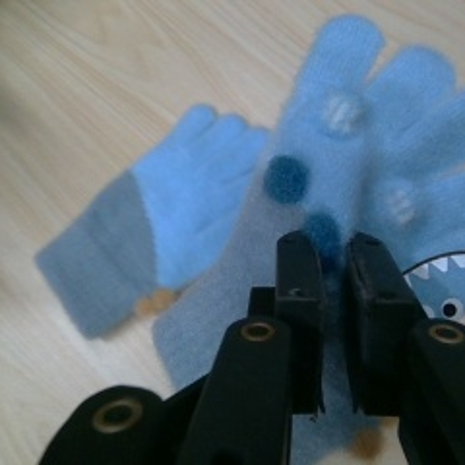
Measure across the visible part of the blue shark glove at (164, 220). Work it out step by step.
Real span: about 13.3 cm
Endpoints: (68, 309), (262, 130)
Span in pixels = sqrt((262 - 68)^2 + (309 - 130)^2) = 264 px
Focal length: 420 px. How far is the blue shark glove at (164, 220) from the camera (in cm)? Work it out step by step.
Depth = focal length * real span / span in pixels = 420 * 13.3 / 264 = 21.2 cm
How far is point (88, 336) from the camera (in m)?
0.201
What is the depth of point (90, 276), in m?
0.205
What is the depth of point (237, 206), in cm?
21.7
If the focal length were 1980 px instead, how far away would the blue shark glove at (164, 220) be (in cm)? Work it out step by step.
Depth = focal length * real span / span in pixels = 1980 * 13.3 / 264 = 99.8 cm
